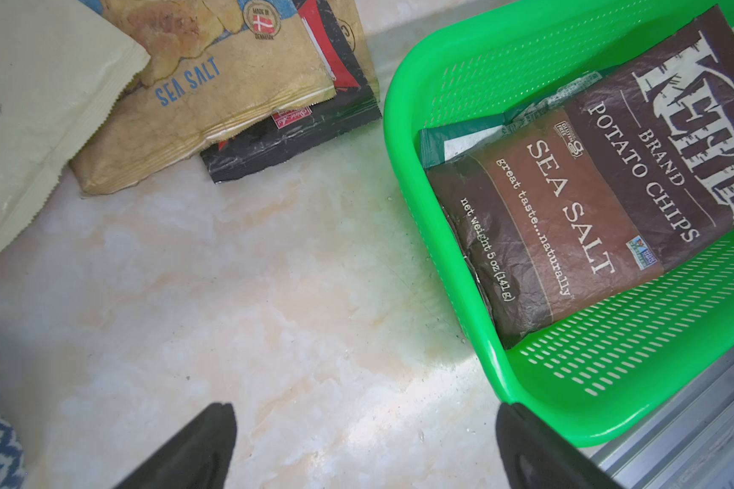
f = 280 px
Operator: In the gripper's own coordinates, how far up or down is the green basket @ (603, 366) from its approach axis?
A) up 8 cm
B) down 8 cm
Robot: B)
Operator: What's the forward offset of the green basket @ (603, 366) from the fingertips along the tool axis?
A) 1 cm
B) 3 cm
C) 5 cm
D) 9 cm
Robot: D)
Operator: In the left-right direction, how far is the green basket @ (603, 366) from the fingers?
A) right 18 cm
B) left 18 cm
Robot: A)
